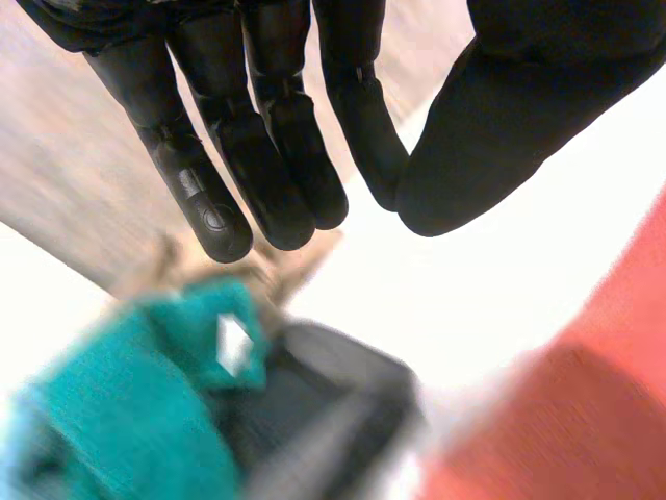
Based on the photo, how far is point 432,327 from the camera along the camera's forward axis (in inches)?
13.19

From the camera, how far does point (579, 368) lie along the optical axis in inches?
9.02

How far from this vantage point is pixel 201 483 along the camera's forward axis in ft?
0.73

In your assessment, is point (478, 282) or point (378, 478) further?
point (478, 282)

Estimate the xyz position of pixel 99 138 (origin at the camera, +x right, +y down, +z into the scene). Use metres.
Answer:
(-0.358, -0.176, 0.617)

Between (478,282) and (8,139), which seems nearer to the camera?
(478,282)

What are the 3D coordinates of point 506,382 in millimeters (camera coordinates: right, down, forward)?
(108, 81, 255)

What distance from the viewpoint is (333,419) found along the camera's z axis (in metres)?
0.24

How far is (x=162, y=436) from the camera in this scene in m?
0.23

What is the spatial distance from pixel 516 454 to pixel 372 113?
19.8 cm

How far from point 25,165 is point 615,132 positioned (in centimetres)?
74.4

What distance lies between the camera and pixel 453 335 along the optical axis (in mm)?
312

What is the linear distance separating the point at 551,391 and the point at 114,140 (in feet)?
2.15

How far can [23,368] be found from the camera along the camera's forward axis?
0.46m

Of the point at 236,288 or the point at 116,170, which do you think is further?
the point at 116,170

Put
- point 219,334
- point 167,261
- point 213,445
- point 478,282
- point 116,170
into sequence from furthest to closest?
point 116,170 > point 167,261 > point 219,334 > point 478,282 > point 213,445

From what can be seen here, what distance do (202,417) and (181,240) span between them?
0.34 metres

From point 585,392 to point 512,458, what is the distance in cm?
5.4

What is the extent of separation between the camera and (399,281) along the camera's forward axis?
0.41m

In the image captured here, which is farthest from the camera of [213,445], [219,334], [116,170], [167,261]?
[116,170]

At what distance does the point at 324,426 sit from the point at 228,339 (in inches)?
7.32

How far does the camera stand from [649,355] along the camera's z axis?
0.21 meters

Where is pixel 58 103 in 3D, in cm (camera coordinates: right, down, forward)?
(-40.2, -21.9, 59.1)
